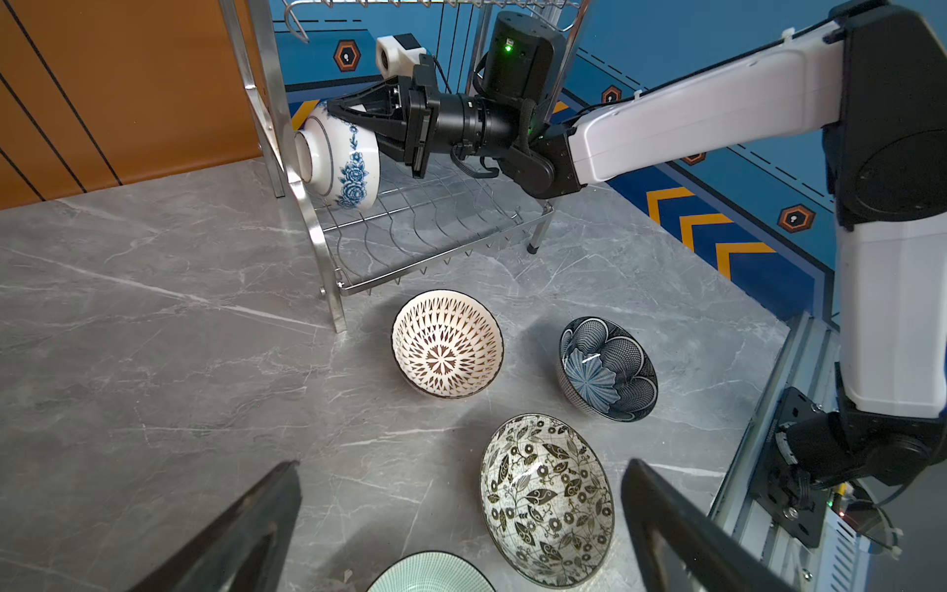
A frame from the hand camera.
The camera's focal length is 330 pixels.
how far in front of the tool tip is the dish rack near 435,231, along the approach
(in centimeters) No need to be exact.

42 centimeters

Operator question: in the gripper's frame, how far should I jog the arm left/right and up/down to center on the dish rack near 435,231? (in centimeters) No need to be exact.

left: 4 centimeters; down: 6 centimeters

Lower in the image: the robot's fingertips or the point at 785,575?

the point at 785,575

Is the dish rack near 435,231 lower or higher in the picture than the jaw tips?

higher

